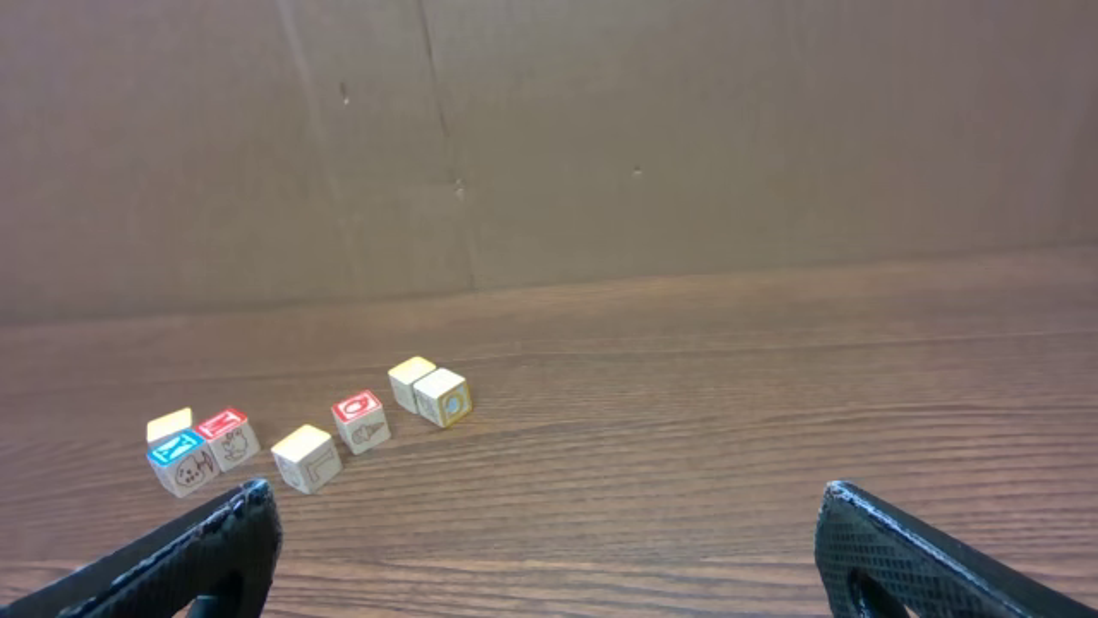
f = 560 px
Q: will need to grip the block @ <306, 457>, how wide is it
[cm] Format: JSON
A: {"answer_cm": 4.1}
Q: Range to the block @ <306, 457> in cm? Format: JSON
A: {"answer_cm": 36.9}
